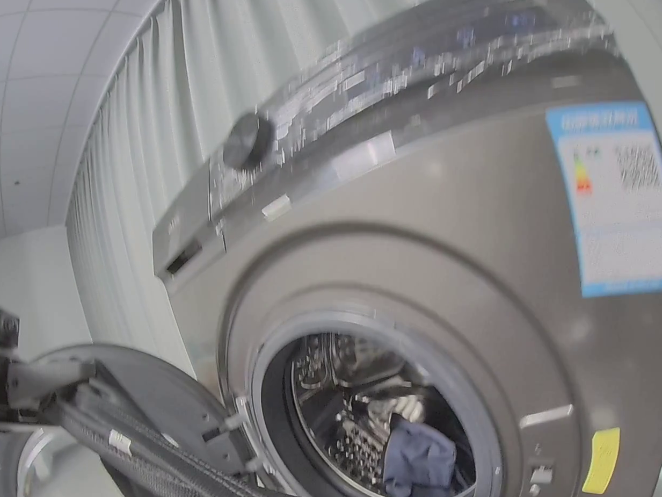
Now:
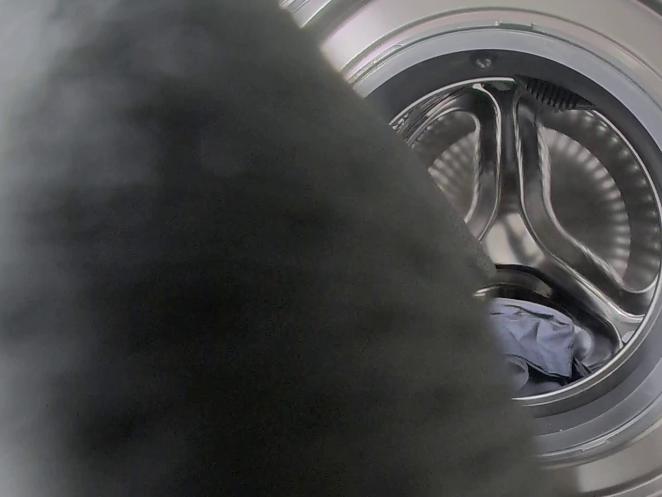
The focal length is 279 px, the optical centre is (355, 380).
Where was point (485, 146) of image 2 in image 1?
hidden
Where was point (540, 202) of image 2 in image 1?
hidden
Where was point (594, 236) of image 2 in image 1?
hidden
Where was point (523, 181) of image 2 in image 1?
hidden
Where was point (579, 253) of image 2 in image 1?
hidden
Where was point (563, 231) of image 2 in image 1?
hidden
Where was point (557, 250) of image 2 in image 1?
hidden
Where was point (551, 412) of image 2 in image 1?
out of view
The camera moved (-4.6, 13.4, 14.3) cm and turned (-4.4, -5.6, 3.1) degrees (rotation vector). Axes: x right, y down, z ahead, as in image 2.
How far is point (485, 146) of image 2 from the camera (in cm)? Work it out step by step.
Same point in image 1: hidden, so can't triangulate
Depth by eye ≈ 31.6 cm
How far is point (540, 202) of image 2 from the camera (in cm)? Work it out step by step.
Same point in image 1: hidden, so can't triangulate
Depth by eye ≈ 30.5 cm
